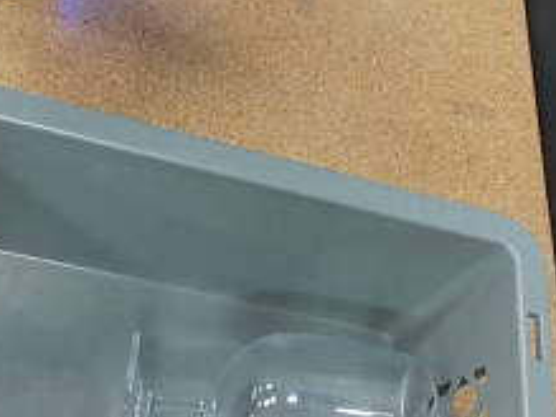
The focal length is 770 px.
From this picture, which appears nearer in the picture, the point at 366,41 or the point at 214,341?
the point at 214,341

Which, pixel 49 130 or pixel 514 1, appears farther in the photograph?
pixel 514 1

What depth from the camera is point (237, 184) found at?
1.101ft

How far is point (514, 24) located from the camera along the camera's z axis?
669 millimetres

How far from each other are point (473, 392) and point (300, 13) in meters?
0.339

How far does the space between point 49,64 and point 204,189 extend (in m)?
0.229

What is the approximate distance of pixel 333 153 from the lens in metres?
0.555

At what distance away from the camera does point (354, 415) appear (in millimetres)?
366

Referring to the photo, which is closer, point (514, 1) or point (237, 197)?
point (237, 197)

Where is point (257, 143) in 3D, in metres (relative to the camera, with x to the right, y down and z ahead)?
(-0.014, -0.045, 0.539)

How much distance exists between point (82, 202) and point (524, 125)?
39.2 cm

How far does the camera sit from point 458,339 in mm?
385

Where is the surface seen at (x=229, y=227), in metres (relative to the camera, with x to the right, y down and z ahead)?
(-0.023, 0.009, 0.367)

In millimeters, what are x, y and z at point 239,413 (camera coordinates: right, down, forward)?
(-17, 92, 349)

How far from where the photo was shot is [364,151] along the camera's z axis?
0.564 metres

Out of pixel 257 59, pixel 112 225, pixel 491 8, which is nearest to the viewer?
pixel 112 225

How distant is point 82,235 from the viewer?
0.386m

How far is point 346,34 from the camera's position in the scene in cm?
60.8

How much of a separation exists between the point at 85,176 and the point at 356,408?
0.165 metres

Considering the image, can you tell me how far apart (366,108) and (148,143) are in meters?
0.288

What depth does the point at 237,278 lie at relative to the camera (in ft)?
1.347

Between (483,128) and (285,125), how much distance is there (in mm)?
163

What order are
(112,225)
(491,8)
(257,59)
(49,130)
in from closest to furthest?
(49,130), (112,225), (257,59), (491,8)
